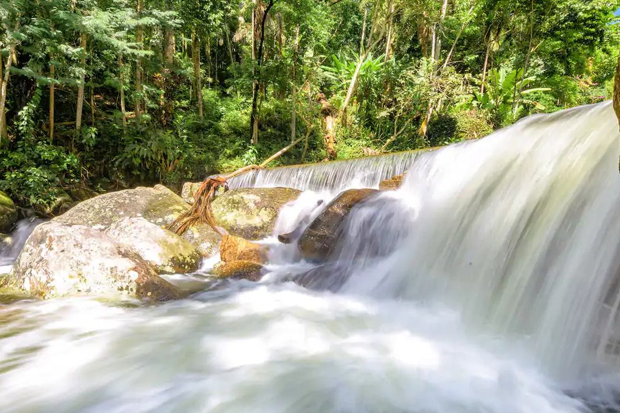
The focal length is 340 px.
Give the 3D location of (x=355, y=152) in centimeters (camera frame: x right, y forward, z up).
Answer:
(196, 1507, 237)

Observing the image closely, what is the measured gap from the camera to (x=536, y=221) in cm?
339

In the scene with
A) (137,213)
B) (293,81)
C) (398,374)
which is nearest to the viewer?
(398,374)

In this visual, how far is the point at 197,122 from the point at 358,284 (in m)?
12.6

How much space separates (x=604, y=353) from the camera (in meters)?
2.31

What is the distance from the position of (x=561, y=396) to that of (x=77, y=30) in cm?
1199

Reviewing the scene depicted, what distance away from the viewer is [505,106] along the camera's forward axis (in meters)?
15.3

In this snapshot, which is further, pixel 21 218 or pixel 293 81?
pixel 293 81

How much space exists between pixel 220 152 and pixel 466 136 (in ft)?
33.4

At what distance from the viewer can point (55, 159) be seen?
31.3 feet

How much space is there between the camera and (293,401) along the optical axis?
1.99 meters

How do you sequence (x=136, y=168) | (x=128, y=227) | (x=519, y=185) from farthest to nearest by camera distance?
(x=136, y=168), (x=128, y=227), (x=519, y=185)

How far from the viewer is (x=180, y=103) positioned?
1513 cm

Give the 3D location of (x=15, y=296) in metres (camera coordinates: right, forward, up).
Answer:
(-3.10, 3.50, -0.95)

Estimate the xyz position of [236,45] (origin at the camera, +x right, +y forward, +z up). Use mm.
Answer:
(-4211, 19605, 9160)

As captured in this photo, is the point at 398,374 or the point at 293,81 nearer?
the point at 398,374

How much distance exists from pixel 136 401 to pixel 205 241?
13.5 feet

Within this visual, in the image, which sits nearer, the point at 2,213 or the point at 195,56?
the point at 2,213

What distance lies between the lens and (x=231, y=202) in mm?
7021

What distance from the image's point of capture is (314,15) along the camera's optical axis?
13143 mm

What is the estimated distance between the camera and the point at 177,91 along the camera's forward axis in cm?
1537

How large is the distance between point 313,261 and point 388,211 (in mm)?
1423

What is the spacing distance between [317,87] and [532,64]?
11.7 m
